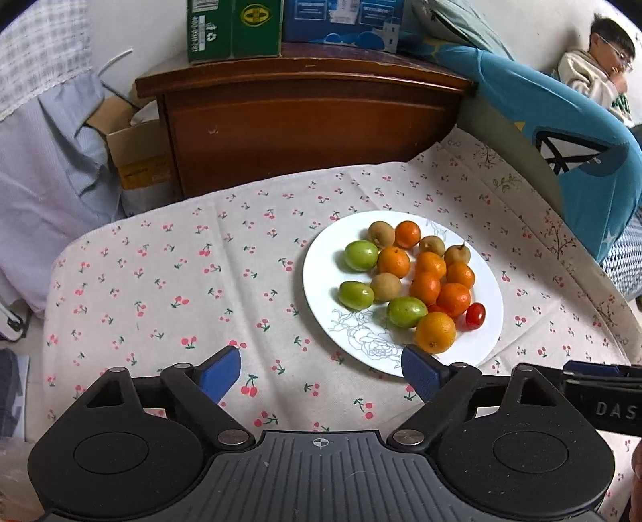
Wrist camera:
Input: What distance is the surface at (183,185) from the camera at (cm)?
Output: 40.4 centimetres
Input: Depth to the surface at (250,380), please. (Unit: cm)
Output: 21.7 centimetres
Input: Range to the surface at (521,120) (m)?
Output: 0.300 metres
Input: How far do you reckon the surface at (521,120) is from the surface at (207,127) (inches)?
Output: 16.8 inches
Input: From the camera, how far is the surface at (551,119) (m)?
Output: 0.253 metres
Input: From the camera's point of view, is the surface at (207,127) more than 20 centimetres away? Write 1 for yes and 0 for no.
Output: 1
